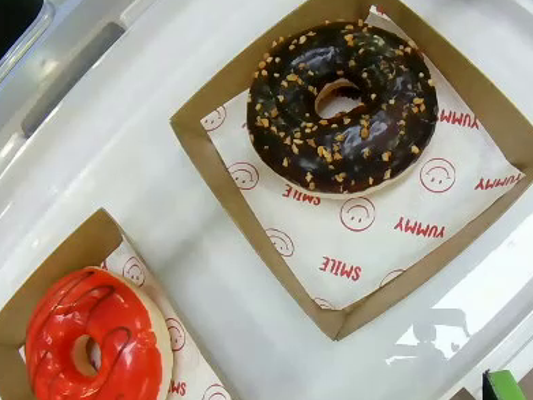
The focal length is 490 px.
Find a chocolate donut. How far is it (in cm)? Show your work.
Pixel: (355, 150)
Edge pixels: (248, 107), (436, 107)
Apparent size = 436 − 248 = 188 px
True size ≈ 9.0 cm
Depth = focal length × true size / apparent size = 490 × 9.0 / 188 = 23.5 cm
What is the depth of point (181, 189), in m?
0.264
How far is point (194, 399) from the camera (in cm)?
24.4
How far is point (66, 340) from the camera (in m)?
0.242
